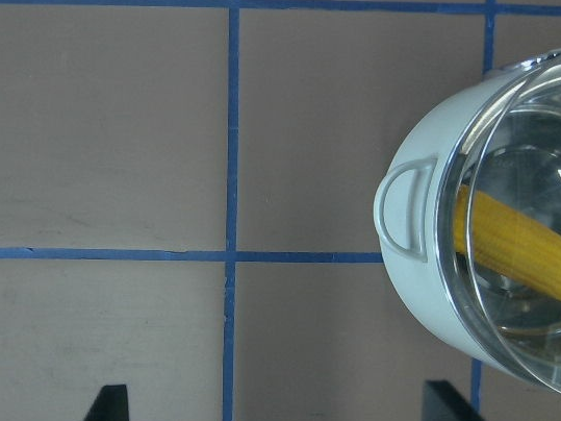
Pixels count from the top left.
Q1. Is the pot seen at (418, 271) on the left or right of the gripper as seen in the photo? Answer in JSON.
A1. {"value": "right"}

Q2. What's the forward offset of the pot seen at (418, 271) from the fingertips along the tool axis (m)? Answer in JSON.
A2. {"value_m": 0.195}

